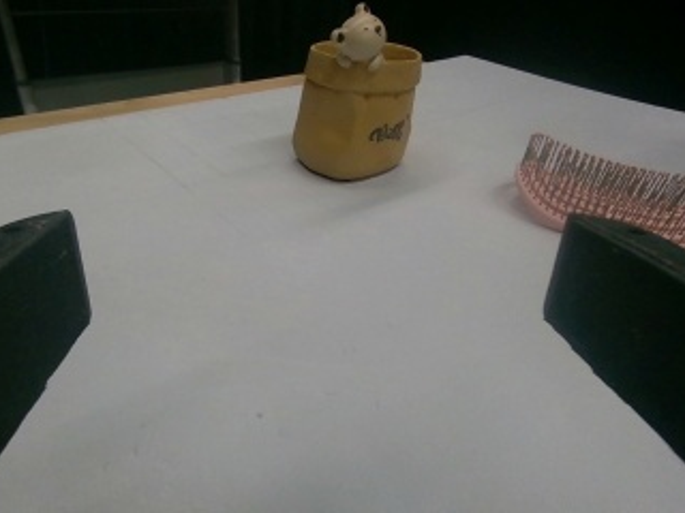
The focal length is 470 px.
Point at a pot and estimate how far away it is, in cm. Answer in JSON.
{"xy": [356, 105], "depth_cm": 29.2}
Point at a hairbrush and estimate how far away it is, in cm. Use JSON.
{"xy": [630, 195], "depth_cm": 28.7}
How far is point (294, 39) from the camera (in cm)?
186.1
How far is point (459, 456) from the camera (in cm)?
15.5
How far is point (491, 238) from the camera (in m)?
0.271
